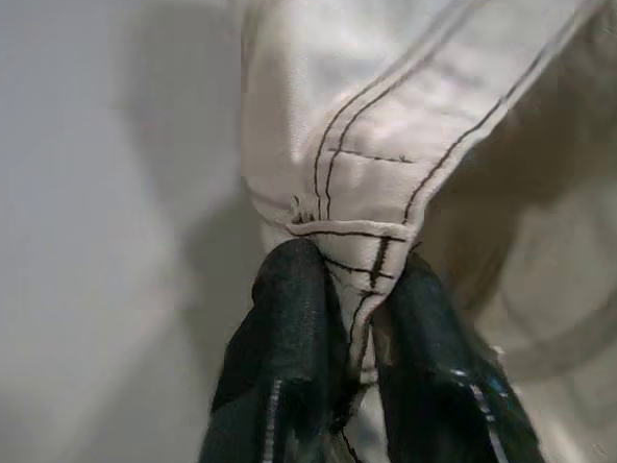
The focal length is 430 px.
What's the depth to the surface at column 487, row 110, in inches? The depth of the surface at column 487, row 110 is 4.0 in.
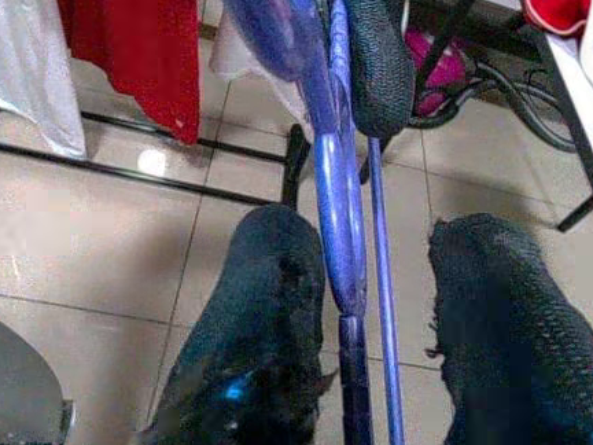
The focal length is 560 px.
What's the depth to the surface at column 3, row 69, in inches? The depth of the surface at column 3, row 69 is 40.5 in.
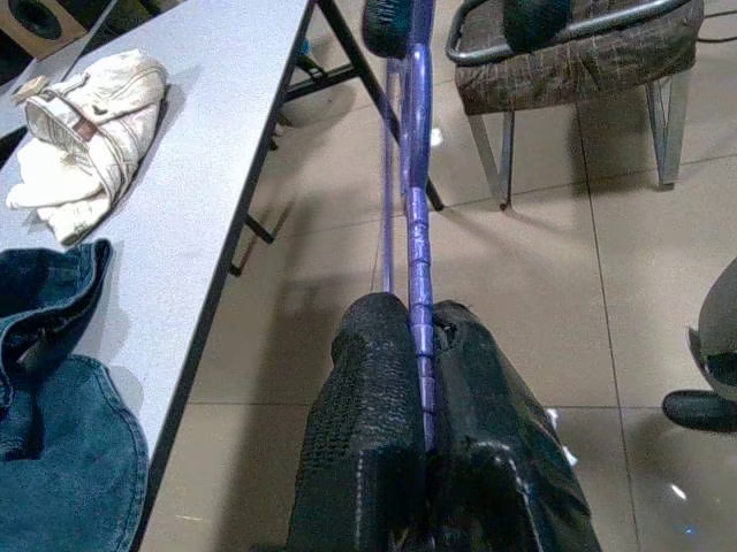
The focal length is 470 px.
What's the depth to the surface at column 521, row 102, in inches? The depth of the surface at column 521, row 102 is 35.7 in.
